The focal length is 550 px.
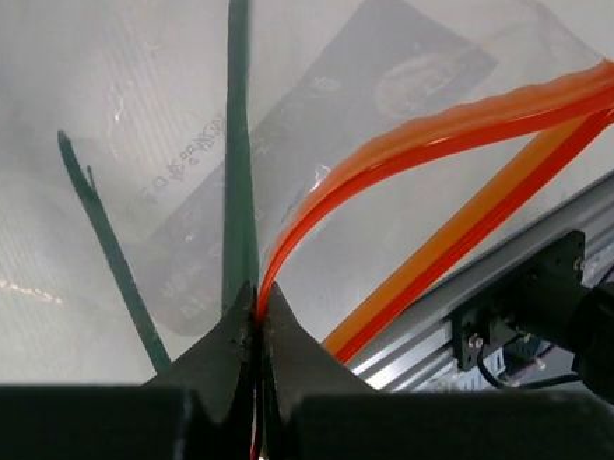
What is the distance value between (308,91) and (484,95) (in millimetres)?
178

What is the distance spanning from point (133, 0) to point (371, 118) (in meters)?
0.175

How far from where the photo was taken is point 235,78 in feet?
0.992

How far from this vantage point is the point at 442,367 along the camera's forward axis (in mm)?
516

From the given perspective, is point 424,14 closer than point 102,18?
No

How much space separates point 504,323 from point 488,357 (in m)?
0.043

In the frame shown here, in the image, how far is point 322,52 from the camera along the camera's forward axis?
1.086 feet

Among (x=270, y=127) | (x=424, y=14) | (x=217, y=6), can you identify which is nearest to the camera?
(x=217, y=6)

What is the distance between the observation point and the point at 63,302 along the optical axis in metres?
0.281

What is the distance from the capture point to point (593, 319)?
477mm

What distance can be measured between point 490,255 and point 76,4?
1.359 feet

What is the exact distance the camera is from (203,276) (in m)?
0.329

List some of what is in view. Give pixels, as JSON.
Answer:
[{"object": "red-orange zipper", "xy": [469, 123]}, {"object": "clear zip-top bag", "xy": [63, 67]}]

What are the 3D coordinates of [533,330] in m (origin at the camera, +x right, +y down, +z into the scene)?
(0.213, 0.094, 0.535)

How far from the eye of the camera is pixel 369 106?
0.369 metres

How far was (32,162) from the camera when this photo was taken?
25.2cm

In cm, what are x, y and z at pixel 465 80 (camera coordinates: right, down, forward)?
(11.9, -11.4, 42.3)

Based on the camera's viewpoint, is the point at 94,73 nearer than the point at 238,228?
Yes
